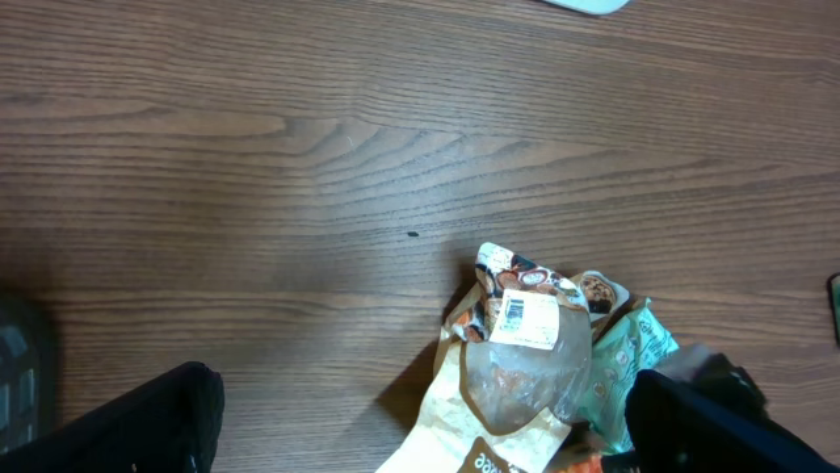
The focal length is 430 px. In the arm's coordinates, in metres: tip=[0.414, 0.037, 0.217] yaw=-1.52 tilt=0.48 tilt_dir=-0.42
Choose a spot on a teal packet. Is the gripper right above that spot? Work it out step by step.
Teal packet: pixel (637, 343)
Going straight down, the gripper lands at: (350, 272)
Gap right in the image ≈ 0.229 m
Gap up in the image ≈ -0.059 m
Image right, in the arm's axes = (cos(yaw), sin(yaw)) = (cos(-1.52), sin(-1.52)) = (0.051, -0.999)
Image up, in the arm's axes = (-sin(yaw), cos(yaw)) = (0.999, 0.051)
Move = gap right × image right + gap up × image up = 0.229 × (0.051, -0.999) + (-0.059) × (0.999, 0.051) = (-0.047, -0.232) m
New position = tip + move = (0.414, 0.037) + (-0.047, -0.232) = (0.367, -0.195) m
Distance to move = √((-0.047)² + (-0.232)²) = 0.237 m
Lined up (within 0.02 m)? 0.237 ≥ 0.02, so no
